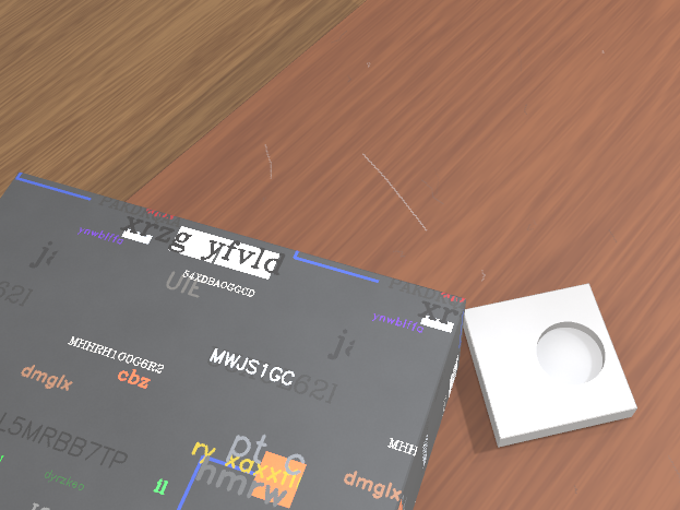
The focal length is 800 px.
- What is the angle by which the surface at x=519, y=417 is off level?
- 0 deg
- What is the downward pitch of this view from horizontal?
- 59 deg
